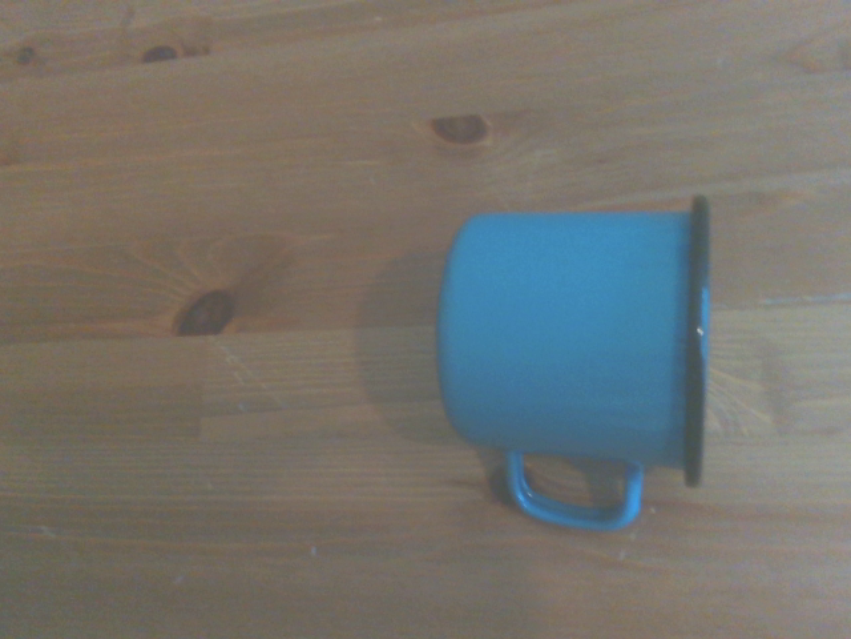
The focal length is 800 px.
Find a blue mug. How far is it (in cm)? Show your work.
Position in the image: (575, 313)
Opposite edges: (439, 366), (706, 362)
Size in the image = √((706 − 439)² + (366 − 362)²) = 267 px
True size ≈ 7.8 cm
Depth = focal length × true size / size in the image = 800 × 7.8 / 267 = 23.4 cm
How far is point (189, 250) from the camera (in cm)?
36.8
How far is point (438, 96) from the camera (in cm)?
35.8
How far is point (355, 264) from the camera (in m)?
0.35
